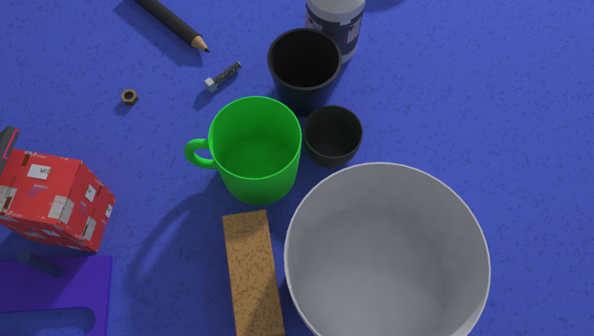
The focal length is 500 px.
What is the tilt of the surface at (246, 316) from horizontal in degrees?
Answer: 0
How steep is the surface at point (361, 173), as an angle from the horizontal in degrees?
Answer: 87
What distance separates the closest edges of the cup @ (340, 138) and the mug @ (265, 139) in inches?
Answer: 0.3
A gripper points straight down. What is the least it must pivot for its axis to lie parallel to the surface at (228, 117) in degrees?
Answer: 2
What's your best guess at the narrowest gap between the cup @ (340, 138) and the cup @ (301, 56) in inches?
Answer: 0.4
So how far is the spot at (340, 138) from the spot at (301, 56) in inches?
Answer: 4.0
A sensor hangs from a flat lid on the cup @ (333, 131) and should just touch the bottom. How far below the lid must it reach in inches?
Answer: 1.7
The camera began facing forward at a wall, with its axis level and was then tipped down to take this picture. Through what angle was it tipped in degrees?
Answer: 67
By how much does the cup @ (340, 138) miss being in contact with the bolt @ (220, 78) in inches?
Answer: 4.6
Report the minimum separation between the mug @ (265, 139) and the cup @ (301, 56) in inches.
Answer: 0.9
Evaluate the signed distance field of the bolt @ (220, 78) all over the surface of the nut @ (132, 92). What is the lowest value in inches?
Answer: 3.0
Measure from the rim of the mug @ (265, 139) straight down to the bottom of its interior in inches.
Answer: 3.2
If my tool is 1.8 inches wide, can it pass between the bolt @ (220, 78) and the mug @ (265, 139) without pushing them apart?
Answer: Yes
